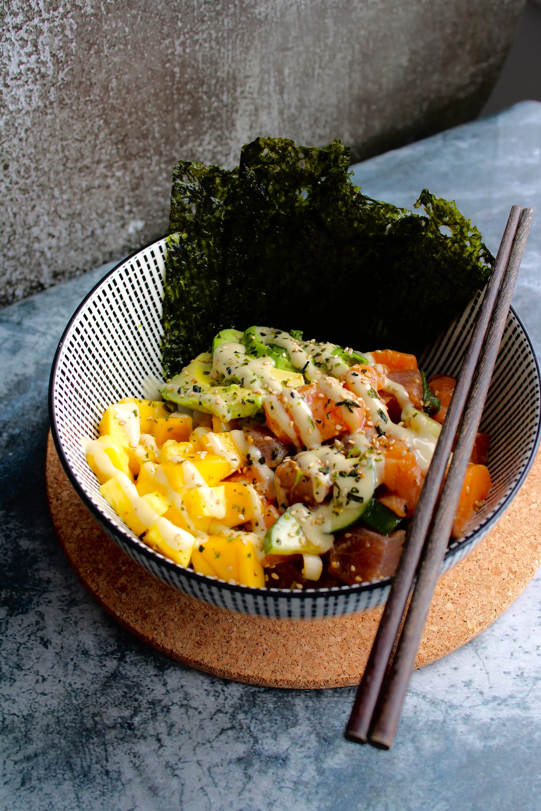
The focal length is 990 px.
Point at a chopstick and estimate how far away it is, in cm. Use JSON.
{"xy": [427, 506], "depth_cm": 35.7}
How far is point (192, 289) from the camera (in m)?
0.503
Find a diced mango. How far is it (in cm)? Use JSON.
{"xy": [197, 459], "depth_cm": 42.1}
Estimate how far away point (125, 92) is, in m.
0.563
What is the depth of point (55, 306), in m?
0.597
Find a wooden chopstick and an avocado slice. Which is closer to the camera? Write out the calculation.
Wooden chopstick: pixel (447, 508), depth ≈ 35.9 cm
Avocado slice: pixel (210, 392), depth ≈ 45.8 cm
Depths: 35.9 < 45.8
Answer: wooden chopstick
